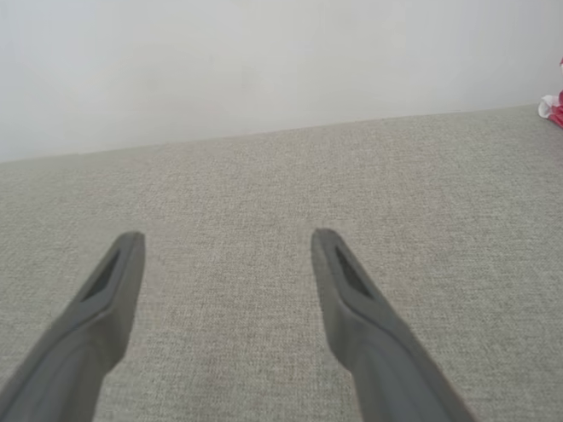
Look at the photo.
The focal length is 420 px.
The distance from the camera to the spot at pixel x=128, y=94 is 0.511 metres.
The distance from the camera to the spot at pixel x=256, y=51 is 0.475 metres.
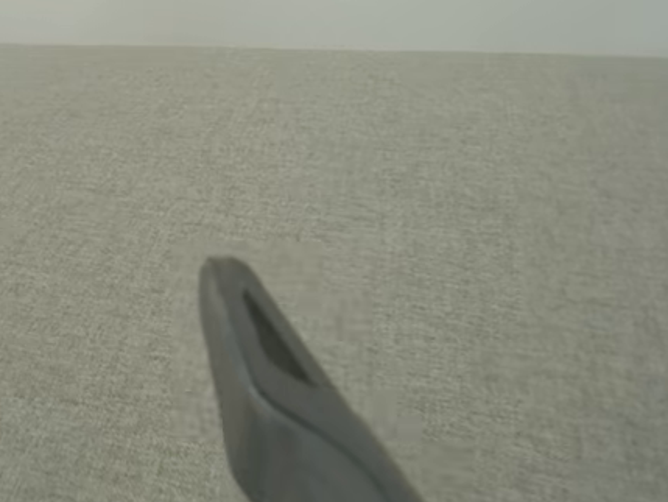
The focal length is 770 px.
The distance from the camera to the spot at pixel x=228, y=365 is 0.094 metres.
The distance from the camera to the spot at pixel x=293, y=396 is 0.088 metres.
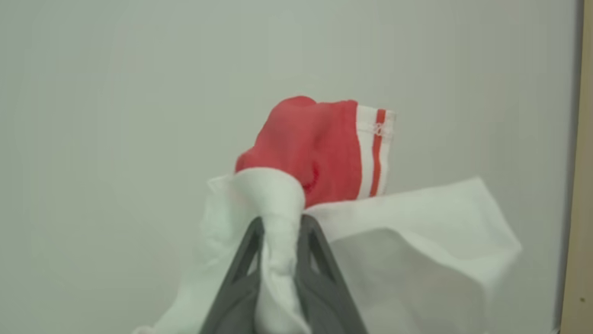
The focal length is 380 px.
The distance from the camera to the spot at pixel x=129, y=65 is 0.364 metres.
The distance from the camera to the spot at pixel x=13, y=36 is 0.304 metres.
